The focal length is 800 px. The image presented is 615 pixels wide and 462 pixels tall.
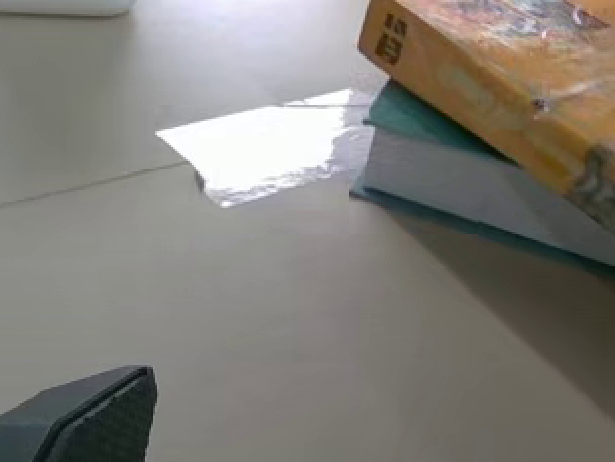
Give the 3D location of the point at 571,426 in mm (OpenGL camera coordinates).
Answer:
(79, -58, -229)

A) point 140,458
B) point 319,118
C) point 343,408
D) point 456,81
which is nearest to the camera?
point 140,458

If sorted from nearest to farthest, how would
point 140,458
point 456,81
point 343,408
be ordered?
point 140,458 < point 343,408 < point 456,81

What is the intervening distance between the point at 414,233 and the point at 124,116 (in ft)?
0.422

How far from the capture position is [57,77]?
0.351 meters

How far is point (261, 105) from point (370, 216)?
0.282 ft

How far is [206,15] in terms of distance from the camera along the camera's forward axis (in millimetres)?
427

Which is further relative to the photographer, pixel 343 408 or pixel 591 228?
pixel 591 228

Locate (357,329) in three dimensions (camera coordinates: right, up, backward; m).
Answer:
(0.016, -0.032, -0.252)

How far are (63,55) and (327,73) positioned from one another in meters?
0.121

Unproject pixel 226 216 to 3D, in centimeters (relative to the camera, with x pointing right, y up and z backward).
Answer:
(-2.9, 0.4, -29.1)

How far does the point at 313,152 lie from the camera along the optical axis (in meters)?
0.337

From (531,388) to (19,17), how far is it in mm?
295

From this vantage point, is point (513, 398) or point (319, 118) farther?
point (319, 118)

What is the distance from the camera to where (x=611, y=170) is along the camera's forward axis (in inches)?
9.54

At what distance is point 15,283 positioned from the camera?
246 mm

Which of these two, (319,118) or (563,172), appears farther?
(319,118)

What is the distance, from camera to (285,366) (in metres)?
0.234

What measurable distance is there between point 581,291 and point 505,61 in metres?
0.086

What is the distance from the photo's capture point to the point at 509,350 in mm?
254

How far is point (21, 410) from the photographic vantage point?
0.080 metres

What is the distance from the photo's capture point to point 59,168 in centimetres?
29.9
